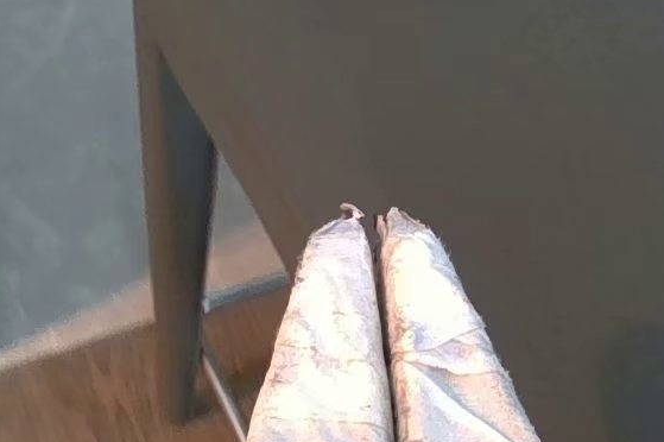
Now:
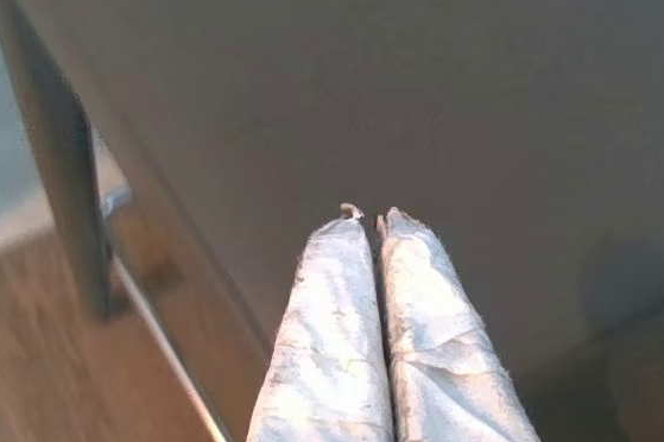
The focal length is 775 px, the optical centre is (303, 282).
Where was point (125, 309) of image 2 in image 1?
[206, 411]
